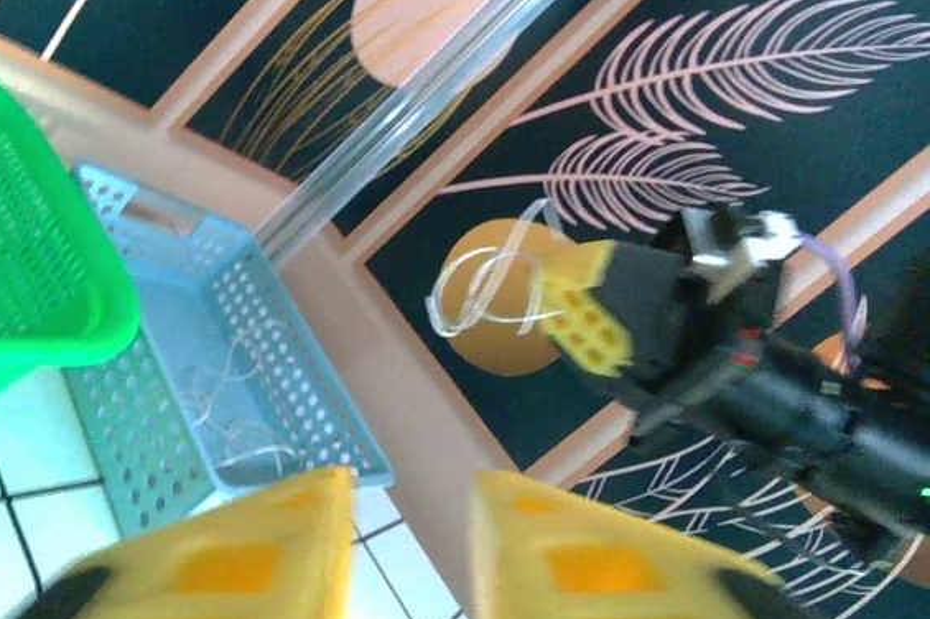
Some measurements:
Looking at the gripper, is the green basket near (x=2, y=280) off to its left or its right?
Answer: left
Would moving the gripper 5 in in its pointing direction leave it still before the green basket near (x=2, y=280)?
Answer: yep
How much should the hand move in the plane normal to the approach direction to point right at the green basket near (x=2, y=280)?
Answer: left 9.9 in, down 4.5 in
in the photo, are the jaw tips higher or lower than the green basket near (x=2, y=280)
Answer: lower
